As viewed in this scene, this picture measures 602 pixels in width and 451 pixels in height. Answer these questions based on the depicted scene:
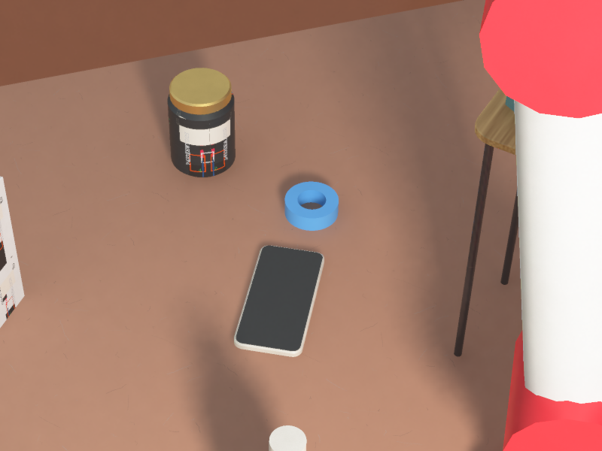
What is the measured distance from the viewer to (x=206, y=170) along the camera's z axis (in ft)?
5.076

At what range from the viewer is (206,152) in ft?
5.017

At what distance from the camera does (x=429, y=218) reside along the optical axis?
1521mm

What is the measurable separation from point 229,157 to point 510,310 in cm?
37.0

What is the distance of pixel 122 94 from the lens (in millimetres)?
1669

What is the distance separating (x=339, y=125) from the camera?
163.5 cm

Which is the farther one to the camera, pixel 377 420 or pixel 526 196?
pixel 377 420

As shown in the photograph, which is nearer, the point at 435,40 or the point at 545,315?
the point at 545,315

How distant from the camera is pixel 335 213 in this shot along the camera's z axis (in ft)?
4.938

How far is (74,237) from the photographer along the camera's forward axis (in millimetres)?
1488

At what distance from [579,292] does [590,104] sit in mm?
183

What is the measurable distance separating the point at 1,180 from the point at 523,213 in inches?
22.52

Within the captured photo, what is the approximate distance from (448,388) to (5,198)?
474mm

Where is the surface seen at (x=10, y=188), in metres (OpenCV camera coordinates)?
(-0.331, -0.042, 1.544)

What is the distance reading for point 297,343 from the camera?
4.505ft

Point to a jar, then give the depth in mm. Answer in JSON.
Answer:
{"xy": [202, 122], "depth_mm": 1498}

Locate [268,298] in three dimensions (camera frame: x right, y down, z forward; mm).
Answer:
(-34, 77, 1417)

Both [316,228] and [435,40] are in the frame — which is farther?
[435,40]
